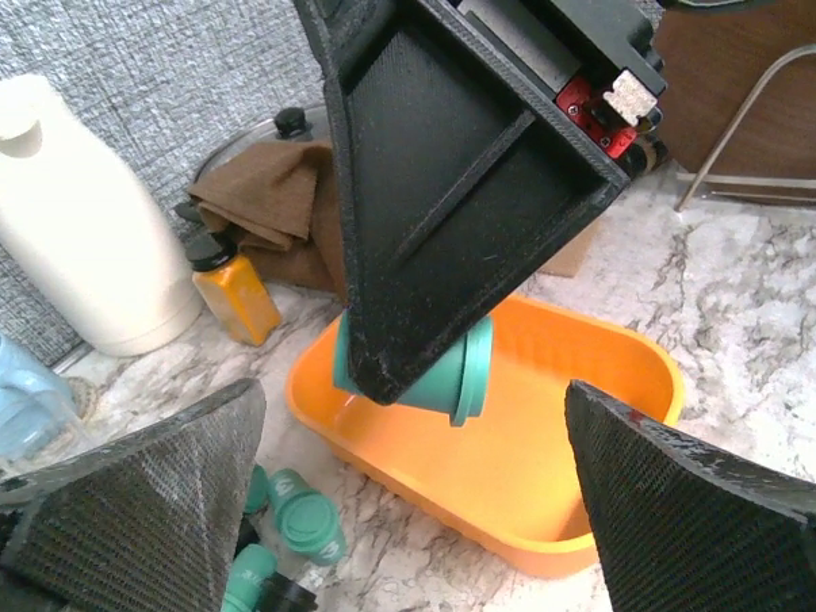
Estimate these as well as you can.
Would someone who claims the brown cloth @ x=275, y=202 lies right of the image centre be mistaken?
yes
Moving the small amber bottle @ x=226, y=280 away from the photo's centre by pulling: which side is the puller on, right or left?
left
